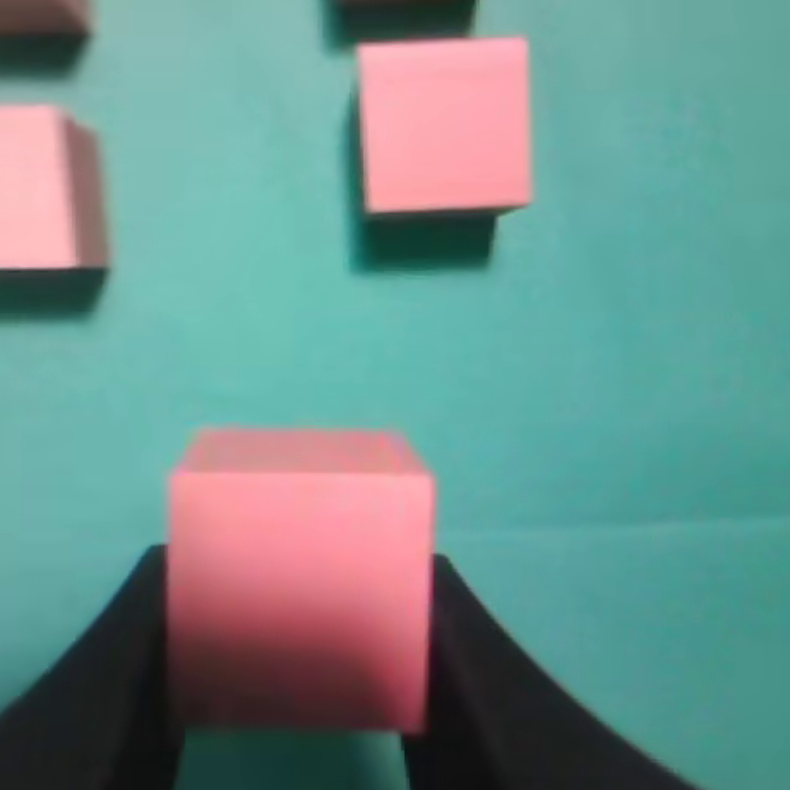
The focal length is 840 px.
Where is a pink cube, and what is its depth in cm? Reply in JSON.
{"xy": [300, 544], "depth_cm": 9.4}
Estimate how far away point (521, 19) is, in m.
0.18
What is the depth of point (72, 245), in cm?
15.5
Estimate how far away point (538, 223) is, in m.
0.18
